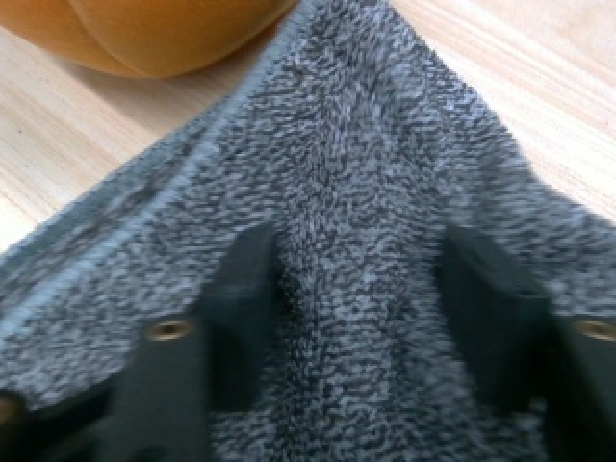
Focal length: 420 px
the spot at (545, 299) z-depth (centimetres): 6.6
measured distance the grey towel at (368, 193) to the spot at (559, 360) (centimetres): 5.3
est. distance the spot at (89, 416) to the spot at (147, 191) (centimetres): 5.5
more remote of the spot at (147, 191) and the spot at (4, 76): spot at (4, 76)
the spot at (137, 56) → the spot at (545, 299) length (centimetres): 10.9
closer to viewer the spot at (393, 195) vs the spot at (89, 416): spot at (89, 416)
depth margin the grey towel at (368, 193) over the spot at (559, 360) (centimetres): 3.8
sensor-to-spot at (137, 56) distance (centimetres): 11.0
